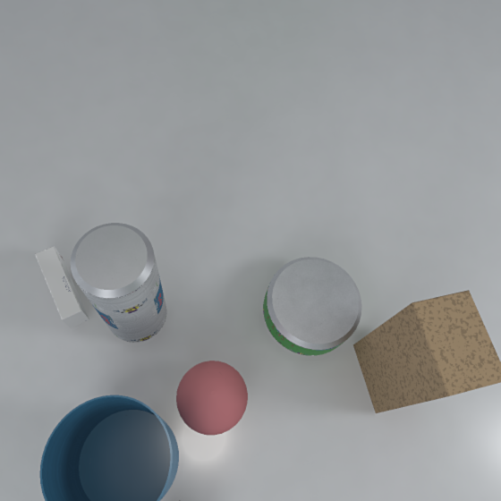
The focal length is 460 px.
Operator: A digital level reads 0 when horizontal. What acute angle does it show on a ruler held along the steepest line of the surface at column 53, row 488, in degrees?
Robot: 90 degrees
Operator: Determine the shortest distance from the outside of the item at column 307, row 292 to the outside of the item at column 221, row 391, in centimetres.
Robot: 4.9 cm
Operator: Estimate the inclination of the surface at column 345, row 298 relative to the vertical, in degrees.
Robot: 90 degrees
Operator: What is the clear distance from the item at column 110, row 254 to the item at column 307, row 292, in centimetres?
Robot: 8.8 cm
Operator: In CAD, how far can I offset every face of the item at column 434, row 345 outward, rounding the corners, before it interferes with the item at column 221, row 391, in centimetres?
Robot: 10.8 cm
